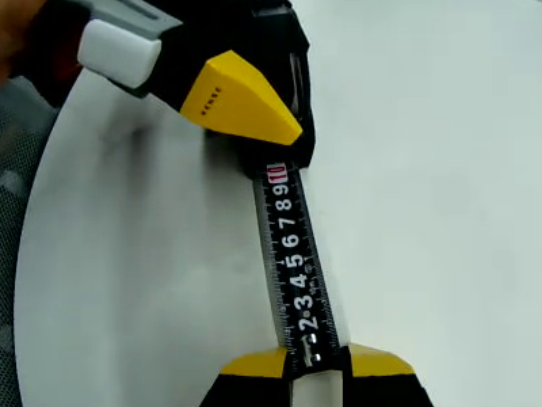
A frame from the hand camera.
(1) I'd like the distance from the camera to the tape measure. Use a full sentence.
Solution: Seen from the camera, the tape measure lies at a depth of 11.5 cm.
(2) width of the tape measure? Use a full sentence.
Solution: The tape measure is approximately 2.3 cm in width.
